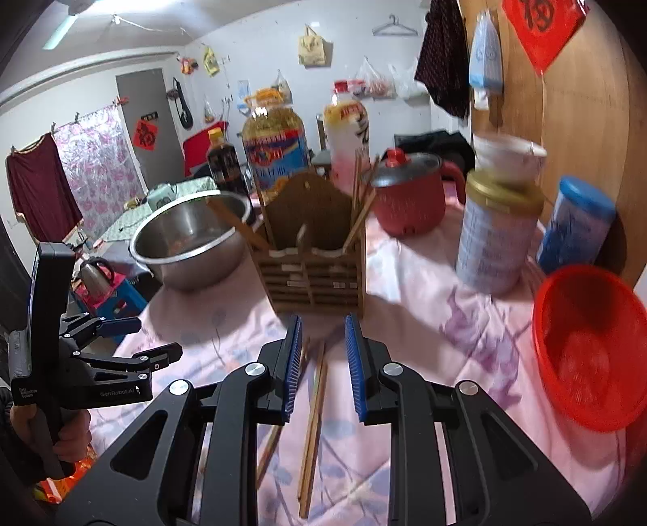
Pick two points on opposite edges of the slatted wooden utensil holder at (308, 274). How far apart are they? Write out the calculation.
Real span ≈ 19.8 cm
Edges: (306, 312), (311, 170)
Span in pixels = √((311 - 306)² + (312 - 170)²) = 142 px
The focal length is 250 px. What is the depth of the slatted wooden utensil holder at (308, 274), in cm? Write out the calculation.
Distance from the camera = focal length · real span / span in pixels = 250 · 19.8 / 142 = 34.9 cm
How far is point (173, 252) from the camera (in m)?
0.52
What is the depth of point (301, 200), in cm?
31.9
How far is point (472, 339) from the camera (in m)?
0.29
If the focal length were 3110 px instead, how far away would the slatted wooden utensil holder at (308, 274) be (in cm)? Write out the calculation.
Distance from the camera = focal length · real span / span in pixels = 3110 · 19.8 / 142 = 433.6 cm
